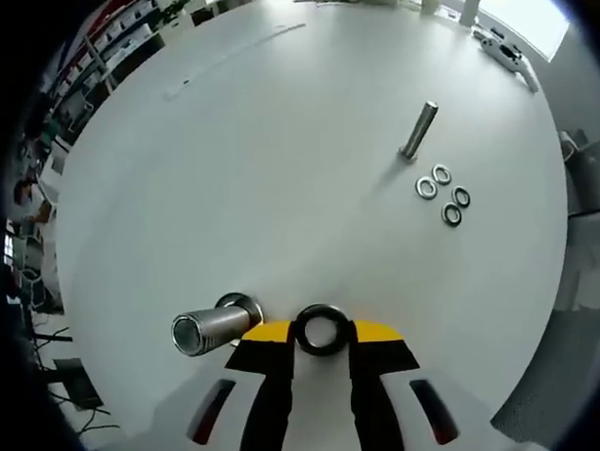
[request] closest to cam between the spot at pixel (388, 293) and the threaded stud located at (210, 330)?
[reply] threaded stud located at (210, 330)
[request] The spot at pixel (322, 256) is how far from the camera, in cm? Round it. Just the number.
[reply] 14
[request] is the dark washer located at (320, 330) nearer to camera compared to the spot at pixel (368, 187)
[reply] Yes.
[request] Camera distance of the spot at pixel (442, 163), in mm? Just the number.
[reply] 144
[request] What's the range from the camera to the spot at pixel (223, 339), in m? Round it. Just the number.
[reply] 0.08
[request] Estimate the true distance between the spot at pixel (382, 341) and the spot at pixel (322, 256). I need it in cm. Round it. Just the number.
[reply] 7
